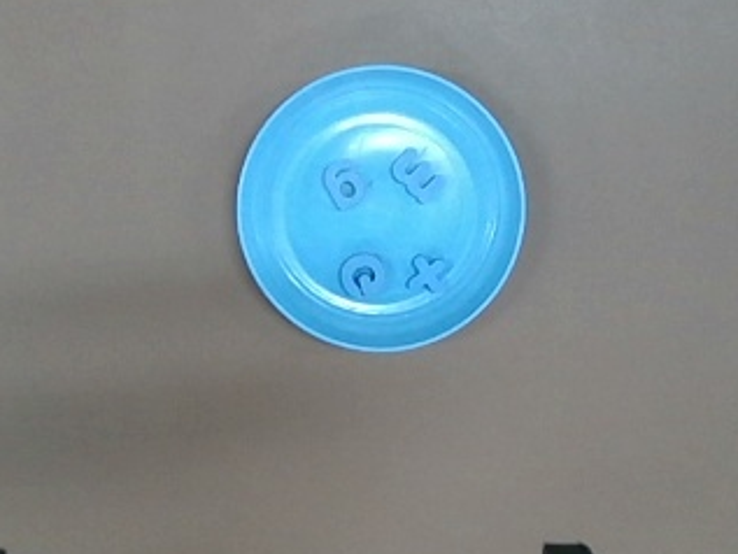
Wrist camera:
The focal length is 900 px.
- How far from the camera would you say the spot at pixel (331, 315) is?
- Maybe 25.2 inches.
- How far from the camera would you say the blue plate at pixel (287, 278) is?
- Maybe 25.0 inches.
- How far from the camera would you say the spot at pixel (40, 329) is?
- Maybe 25.6 inches.
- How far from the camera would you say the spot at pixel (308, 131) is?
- Maybe 24.5 inches.
